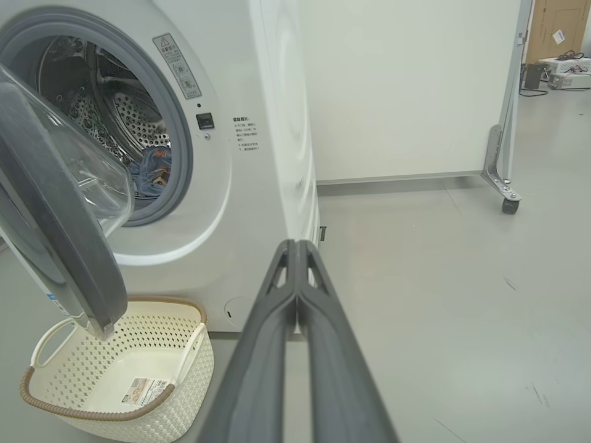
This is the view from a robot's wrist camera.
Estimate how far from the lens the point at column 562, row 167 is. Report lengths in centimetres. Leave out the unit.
109.4
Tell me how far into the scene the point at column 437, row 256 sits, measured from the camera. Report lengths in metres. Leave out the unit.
0.786
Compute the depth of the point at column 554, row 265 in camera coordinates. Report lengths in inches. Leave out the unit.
28.0
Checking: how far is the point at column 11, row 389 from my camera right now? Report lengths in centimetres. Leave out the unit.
58.3
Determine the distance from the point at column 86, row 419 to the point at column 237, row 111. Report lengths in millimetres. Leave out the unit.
445
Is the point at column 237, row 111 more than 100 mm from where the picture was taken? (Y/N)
Y
